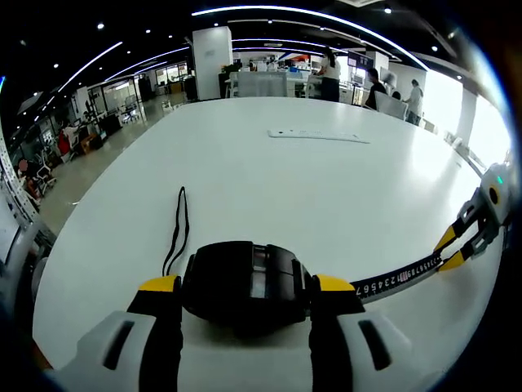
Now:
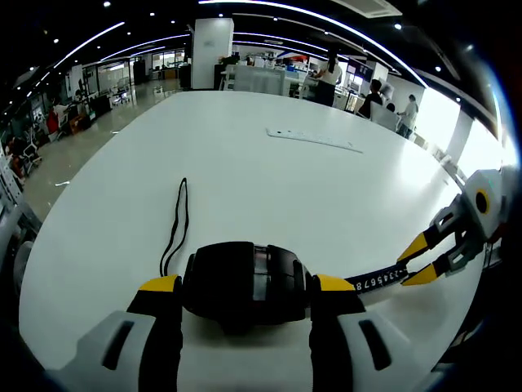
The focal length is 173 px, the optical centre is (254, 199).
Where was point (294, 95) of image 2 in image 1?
[300, 95]
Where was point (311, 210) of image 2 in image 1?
[315, 208]
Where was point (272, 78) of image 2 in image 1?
[276, 81]
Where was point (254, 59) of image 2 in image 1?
[257, 64]
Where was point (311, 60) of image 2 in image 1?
[312, 58]
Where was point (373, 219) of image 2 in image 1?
[384, 212]
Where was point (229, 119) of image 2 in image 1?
[232, 125]
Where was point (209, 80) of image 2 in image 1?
[215, 90]
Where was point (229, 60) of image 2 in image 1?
[232, 68]
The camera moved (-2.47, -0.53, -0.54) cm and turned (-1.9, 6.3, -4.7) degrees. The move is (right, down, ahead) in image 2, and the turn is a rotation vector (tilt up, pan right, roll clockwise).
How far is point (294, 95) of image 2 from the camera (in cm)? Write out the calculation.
Match in image 1: (300, 95)
Lens distortion: too large to triangulate
Depth: about 297.9 cm
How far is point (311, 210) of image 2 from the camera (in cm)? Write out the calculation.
Match in image 1: (315, 208)
Lens distortion: small
Without the rotation = (315, 208) rotated by (1.9, -6.3, 4.7) degrees = (294, 206)
Shift in x = 294 - 311 = -17 px
Pixels from centre = 294 - 254 = 40 px
Depth = (focal length * move right - pixels from centre * move ahead) / shift = (173 * (-2.47) - 40 * (-0.54)) / (-17) = (-427.31 - (-21.6)) / (-17) = -405.71 / (-17) = 23.9 cm
